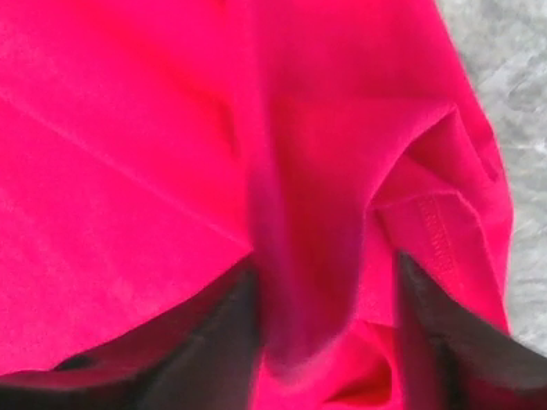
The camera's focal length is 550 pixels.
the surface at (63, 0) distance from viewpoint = 15.0 centimeters
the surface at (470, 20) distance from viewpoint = 18.1 centimeters
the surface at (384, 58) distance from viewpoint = 17.2 centimeters
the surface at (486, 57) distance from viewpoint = 18.9 centimeters
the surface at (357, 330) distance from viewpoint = 23.4 centimeters
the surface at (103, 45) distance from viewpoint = 15.4 centimeters
